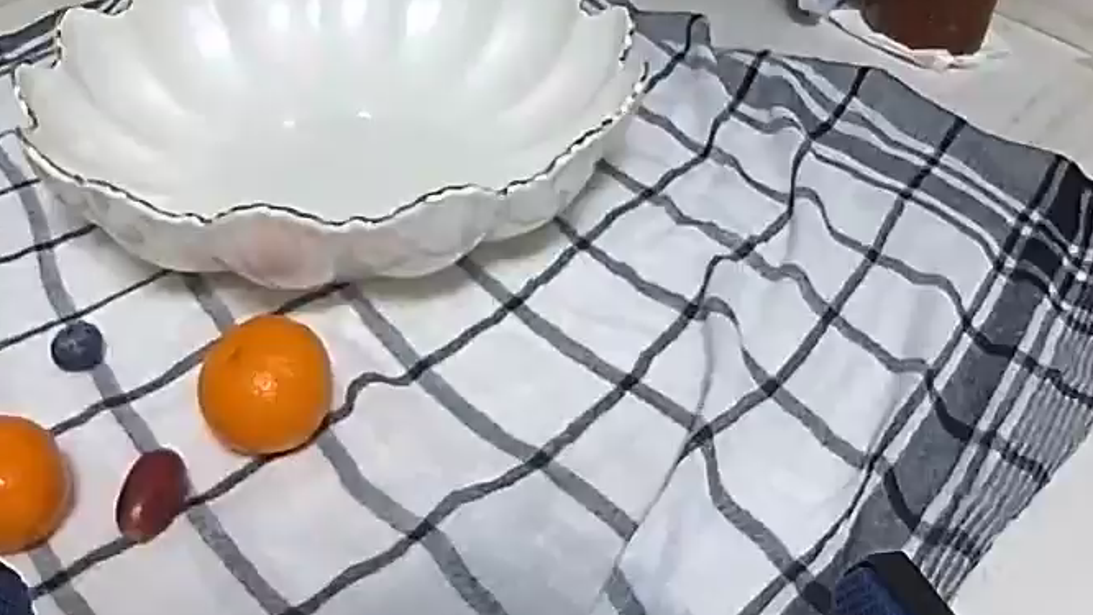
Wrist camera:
**Question:** To put the white scalloped bowl @ (365,110) at the orange @ (265,384), which way in the frame must it move? Answer with up or down.
**Answer:** down

**Question:** To end up at the white scalloped bowl @ (365,110), does the orange @ (265,384) have to move farther from the camera or closer to it?
**Answer:** farther

**Question:** Does the orange @ (265,384) measure narrower than 20 mm? Answer yes or no.
**Answer:** no

**Question:** Move the orange @ (265,384), not the camera: which way, horizontally, gets it centred in the image?
**Answer:** right

